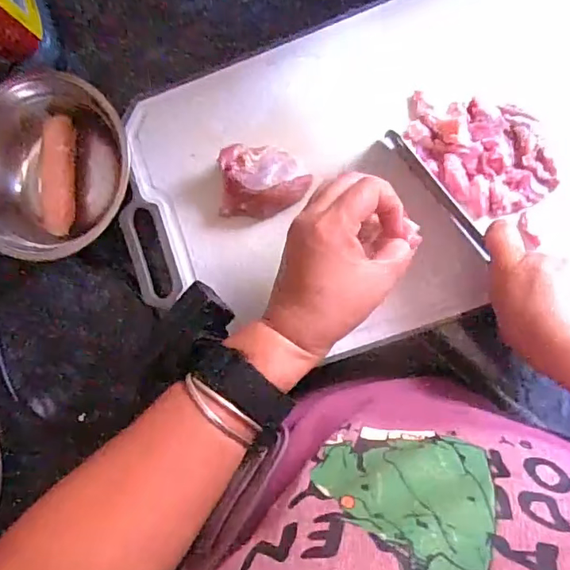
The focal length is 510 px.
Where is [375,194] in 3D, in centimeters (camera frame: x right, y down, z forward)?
(5.3, -5.3, 30.1)

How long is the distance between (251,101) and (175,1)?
113 millimetres

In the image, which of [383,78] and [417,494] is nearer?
[417,494]

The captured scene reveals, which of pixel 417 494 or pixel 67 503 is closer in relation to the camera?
pixel 417 494

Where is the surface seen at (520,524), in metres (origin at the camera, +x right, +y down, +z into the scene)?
(0.092, 0.093, 0.201)

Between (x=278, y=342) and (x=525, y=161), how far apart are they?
0.23m

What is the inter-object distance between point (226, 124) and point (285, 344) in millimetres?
201

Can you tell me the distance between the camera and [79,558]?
0.25 metres

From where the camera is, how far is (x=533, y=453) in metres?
0.26

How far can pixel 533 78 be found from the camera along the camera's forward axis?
40.1 centimetres

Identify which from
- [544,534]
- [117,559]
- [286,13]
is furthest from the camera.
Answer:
[286,13]

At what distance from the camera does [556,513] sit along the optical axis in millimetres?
214

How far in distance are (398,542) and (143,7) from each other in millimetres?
438

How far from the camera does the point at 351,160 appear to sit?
403mm

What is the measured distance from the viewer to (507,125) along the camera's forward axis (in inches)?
15.01

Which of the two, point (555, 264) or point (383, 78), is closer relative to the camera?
point (555, 264)

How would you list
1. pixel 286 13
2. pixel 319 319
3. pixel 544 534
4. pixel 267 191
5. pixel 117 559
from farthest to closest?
pixel 286 13
pixel 267 191
pixel 319 319
pixel 117 559
pixel 544 534

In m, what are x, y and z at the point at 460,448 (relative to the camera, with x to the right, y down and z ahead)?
(0.087, 0.081, 0.256)

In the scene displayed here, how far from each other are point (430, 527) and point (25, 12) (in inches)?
17.26

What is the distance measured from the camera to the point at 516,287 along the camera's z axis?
0.32m

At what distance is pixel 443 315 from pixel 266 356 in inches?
6.70

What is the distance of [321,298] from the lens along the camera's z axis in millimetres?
298

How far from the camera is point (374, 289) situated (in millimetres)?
310
